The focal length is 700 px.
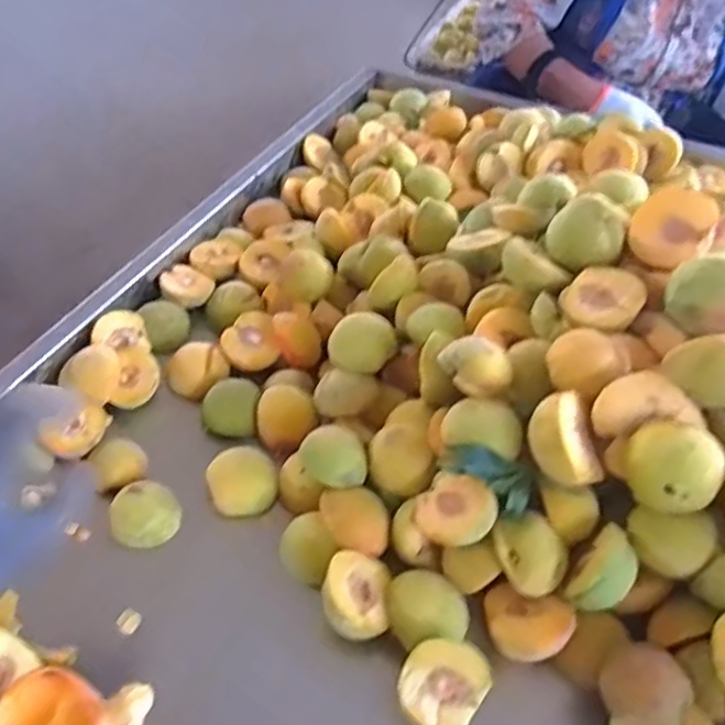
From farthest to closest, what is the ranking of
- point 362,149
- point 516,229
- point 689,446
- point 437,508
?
point 362,149 > point 516,229 > point 437,508 > point 689,446

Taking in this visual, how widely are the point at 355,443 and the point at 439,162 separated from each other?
0.527 metres

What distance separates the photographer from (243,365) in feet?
2.182

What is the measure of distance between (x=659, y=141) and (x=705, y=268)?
15.48 inches

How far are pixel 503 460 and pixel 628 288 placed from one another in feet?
0.573

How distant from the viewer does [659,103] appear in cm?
118.7

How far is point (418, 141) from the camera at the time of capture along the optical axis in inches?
39.51

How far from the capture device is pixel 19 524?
35.6cm

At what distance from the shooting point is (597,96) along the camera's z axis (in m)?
1.077

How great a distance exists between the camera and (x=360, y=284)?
72.0cm

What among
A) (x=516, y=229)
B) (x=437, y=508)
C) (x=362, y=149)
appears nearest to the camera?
(x=437, y=508)

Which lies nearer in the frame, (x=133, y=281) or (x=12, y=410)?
(x=12, y=410)

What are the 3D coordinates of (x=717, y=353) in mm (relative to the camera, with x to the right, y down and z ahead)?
(231, -6, 482)

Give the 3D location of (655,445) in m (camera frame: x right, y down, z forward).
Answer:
(0.190, 0.054, 0.479)

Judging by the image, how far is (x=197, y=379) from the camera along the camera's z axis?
642 mm

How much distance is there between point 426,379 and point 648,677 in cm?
25.2

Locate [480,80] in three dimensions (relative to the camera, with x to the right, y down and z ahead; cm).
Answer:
(19.8, -48.3, 122.3)

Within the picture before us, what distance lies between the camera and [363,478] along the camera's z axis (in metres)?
0.565

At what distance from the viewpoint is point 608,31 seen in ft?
3.544

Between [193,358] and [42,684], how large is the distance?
30.6cm

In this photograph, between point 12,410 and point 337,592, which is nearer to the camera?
point 12,410

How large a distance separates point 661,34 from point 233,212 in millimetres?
713

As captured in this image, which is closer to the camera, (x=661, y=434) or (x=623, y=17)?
(x=661, y=434)
